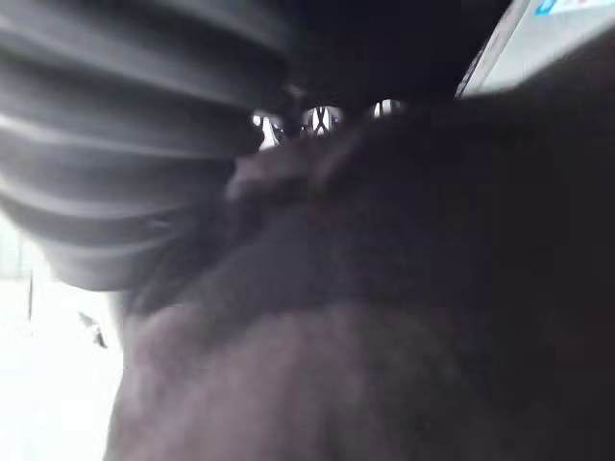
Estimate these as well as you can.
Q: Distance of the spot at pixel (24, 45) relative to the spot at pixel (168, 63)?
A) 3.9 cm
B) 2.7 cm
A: A
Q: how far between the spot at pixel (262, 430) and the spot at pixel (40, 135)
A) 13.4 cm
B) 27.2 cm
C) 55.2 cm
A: A
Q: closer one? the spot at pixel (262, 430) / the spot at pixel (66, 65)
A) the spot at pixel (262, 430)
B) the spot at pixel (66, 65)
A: B
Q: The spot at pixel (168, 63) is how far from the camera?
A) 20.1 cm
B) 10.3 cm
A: B
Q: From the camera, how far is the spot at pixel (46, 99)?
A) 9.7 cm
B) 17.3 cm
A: A
